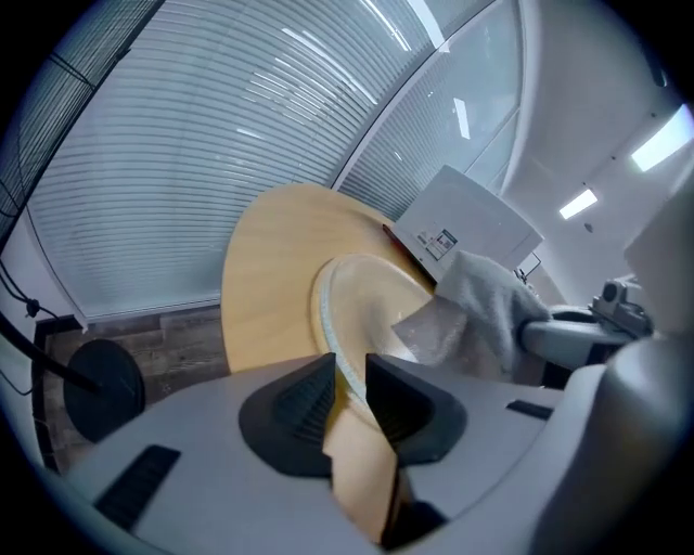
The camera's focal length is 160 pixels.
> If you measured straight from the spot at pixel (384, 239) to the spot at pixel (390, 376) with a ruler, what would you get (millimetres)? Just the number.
399
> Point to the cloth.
(483, 304)
